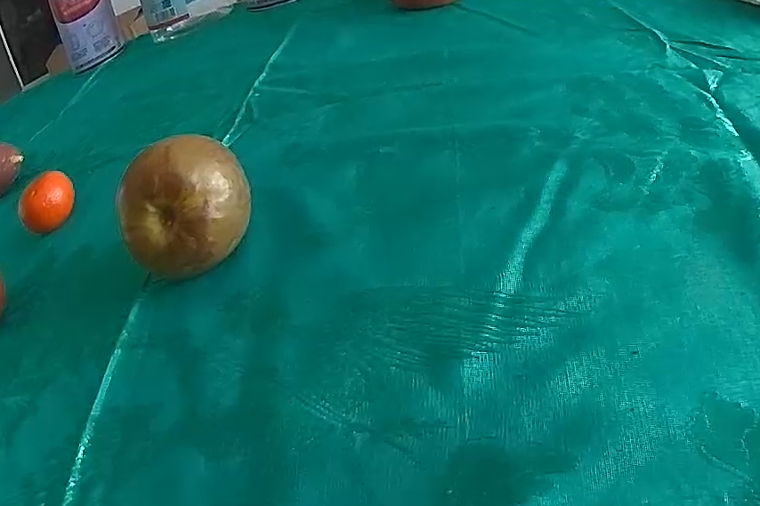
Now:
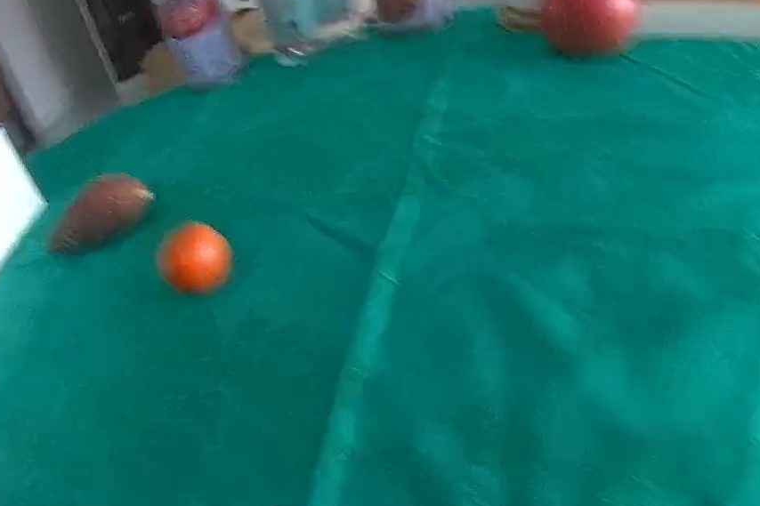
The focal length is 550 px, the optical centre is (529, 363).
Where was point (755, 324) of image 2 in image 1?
[518, 199]
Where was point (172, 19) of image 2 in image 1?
[60, 4]
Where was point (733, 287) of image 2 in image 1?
[502, 172]
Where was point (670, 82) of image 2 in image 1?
[494, 22]
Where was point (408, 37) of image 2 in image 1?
[269, 9]
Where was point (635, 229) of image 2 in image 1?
[419, 135]
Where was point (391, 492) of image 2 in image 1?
[161, 365]
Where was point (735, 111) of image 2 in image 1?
[551, 40]
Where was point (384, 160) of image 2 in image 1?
[217, 108]
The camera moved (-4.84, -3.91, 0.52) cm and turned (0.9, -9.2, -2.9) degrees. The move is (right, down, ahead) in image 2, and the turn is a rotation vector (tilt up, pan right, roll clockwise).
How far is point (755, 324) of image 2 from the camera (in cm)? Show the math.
Same point in image 1: (518, 199)
Lens distortion: too large to triangulate
Depth by eye: about 17.4 cm
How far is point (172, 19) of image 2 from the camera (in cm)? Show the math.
Same point in image 1: (60, 4)
Lens distortion: too large to triangulate
Depth by eye: about 35.8 cm
